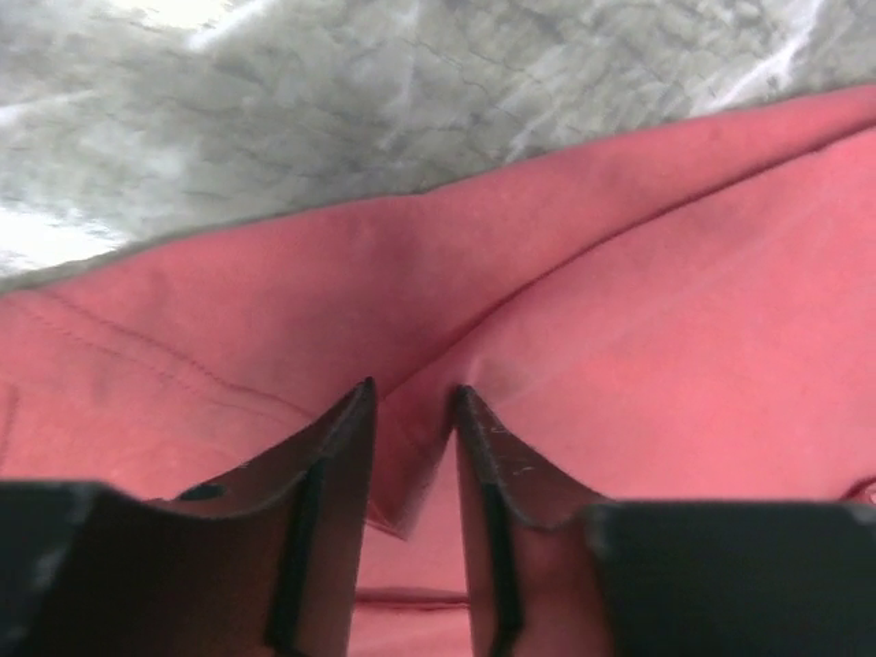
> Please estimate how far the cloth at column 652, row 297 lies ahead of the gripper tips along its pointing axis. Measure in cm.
4.4
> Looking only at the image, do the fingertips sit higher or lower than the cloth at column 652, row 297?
lower
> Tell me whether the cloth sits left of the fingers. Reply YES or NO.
NO
